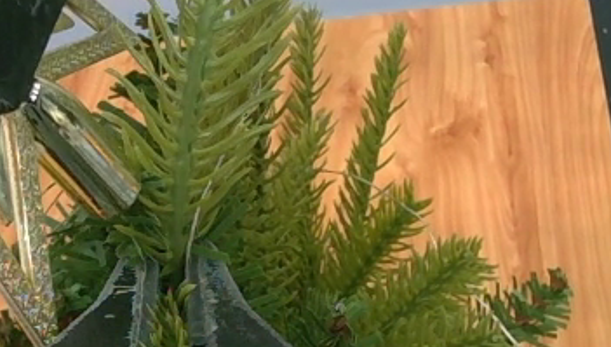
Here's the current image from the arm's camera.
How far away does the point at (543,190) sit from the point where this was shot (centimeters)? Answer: 59.7 centimeters
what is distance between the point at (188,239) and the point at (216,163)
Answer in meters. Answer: 0.015 meters
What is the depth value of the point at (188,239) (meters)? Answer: 0.128 meters
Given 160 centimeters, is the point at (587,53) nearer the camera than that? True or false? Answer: true
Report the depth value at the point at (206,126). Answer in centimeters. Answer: 11.8 centimeters
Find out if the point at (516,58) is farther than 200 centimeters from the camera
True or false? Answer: false
